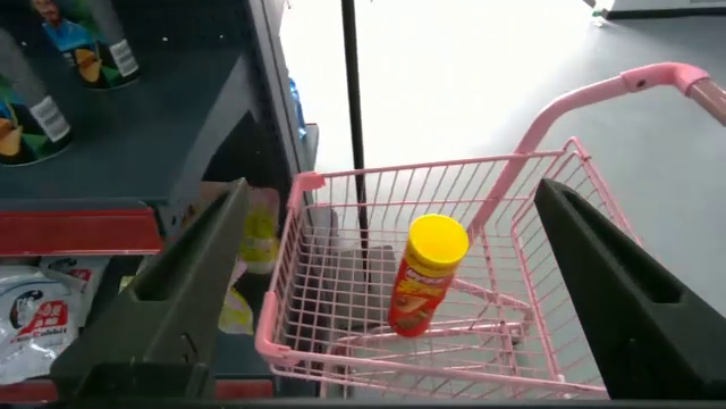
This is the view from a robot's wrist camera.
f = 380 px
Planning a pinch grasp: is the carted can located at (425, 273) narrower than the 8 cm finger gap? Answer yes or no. yes
